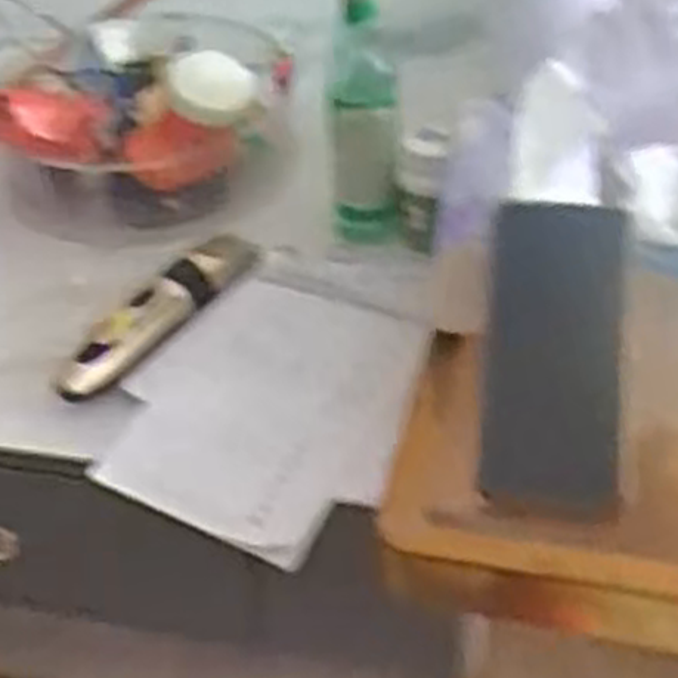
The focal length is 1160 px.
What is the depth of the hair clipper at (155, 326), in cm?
78.6
